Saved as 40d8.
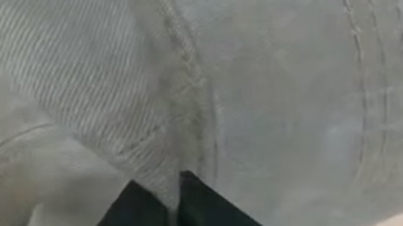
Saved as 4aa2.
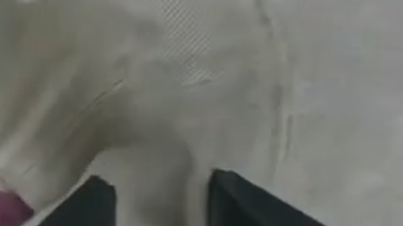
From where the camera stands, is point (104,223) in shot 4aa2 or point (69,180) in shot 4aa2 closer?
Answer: point (104,223) in shot 4aa2
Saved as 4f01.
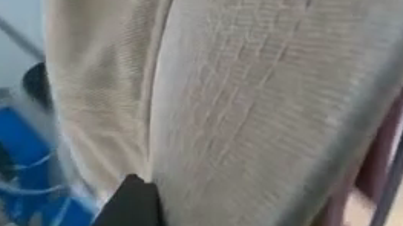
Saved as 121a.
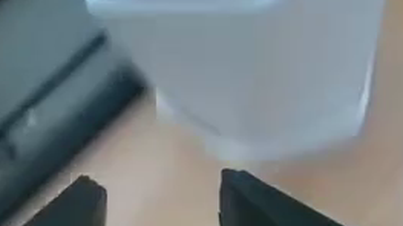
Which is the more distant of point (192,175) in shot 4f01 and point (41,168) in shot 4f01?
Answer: point (41,168) in shot 4f01
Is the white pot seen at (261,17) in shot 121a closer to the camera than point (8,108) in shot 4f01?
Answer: yes
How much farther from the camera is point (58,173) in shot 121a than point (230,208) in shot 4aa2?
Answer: 23.9 centimeters
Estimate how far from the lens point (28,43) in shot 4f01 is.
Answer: approximately 216.5 centimeters
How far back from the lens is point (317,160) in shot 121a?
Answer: approximately 28.6 centimeters
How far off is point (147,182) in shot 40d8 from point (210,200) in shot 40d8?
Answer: approximately 1.5 centimeters
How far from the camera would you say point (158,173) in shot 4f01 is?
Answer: approximately 10.3 centimeters
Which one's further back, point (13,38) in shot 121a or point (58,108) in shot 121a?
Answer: point (13,38) in shot 121a
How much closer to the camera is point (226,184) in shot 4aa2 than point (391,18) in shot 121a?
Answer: 23.5 centimeters
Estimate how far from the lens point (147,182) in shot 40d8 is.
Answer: approximately 9.9 centimeters
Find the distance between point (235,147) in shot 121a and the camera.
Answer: approximately 26.9 centimeters
